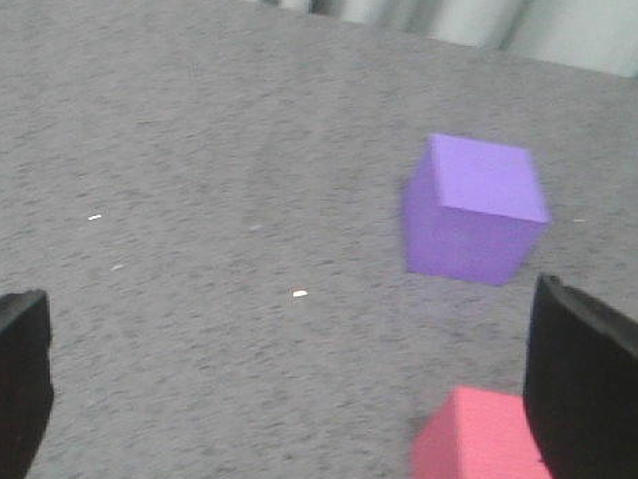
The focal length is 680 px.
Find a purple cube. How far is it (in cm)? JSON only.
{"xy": [475, 209], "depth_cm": 36.9}
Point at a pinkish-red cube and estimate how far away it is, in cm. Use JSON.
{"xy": [480, 470], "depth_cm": 26.8}
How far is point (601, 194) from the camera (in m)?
0.49
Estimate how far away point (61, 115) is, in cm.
44.7
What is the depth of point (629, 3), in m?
0.57
